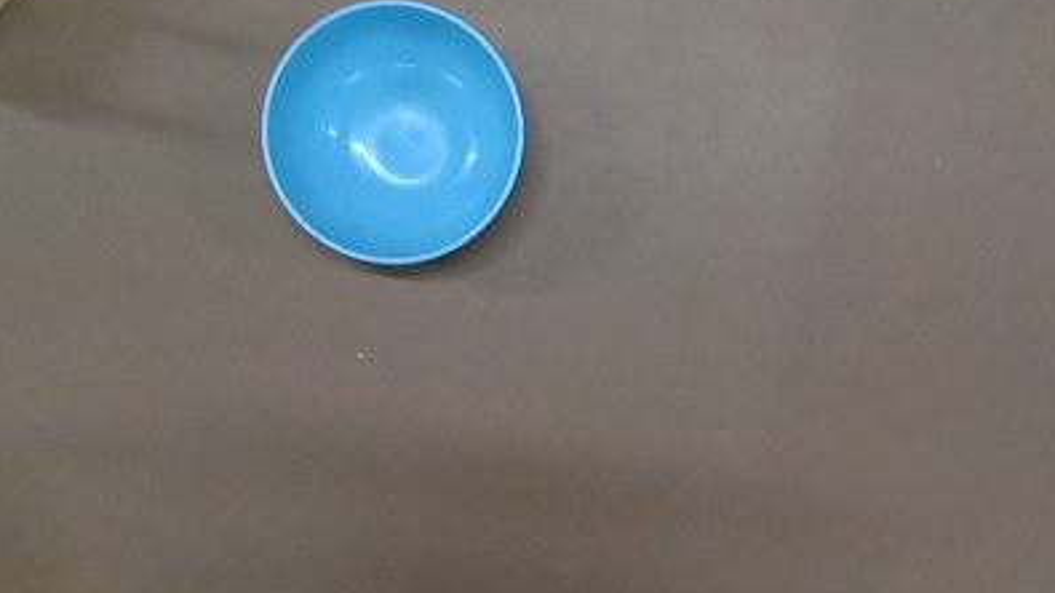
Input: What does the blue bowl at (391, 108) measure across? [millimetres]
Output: The blue bowl at (391, 108): about 133 mm.
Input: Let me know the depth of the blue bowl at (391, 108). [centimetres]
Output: Close to 56.2 cm.
